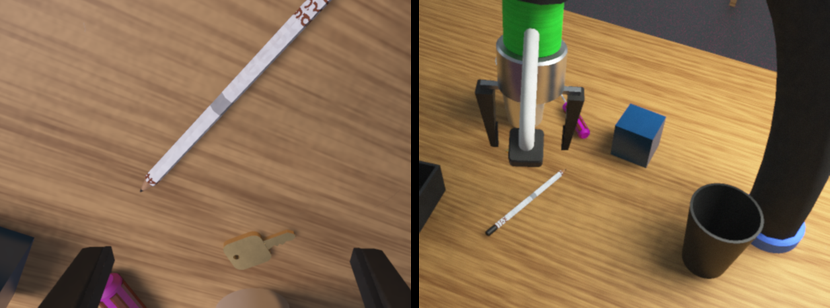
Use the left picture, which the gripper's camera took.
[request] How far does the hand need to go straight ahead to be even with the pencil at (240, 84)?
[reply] 6.7 centimetres
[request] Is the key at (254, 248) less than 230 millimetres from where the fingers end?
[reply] yes
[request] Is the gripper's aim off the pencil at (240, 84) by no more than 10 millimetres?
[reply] no
